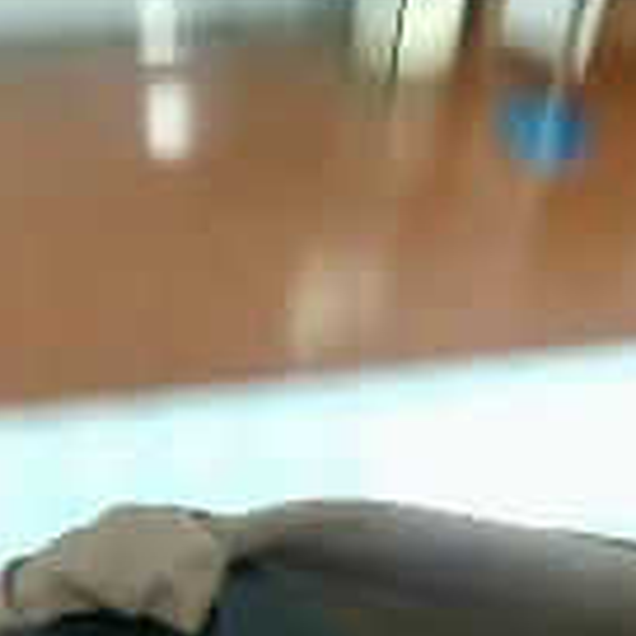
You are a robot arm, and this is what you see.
**Question:** So how far away from us is pixel (236, 474) in this picture? Roughly is fine.
**Answer:** Its depth is about 0.82 meters.

**Question:** Could you estimate how far pixel (371, 399) is from the camera? Roughly is fine.
**Answer:** Maybe 0.90 meters.

**Question:** What's the camera's distance to pixel (628, 455)? Roughly is fine.
**Answer:** 0.88 meters or so.

**Question:** pixel (334, 371) further than 0.4 meters from cam
**Answer:** yes

**Question:** what depth is pixel (591, 479) at
Roughly is fine.
**Answer:** Looks like 0.86 meters.

**Question:** I want to know how far pixel (507, 512) is from the camera. Roughly is fine.
**Answer:** 0.82 meters.

**Question:** Camera-to-pixel (170, 395) range? Roughly is fine.
**Answer:** Somewhere near 0.89 meters.

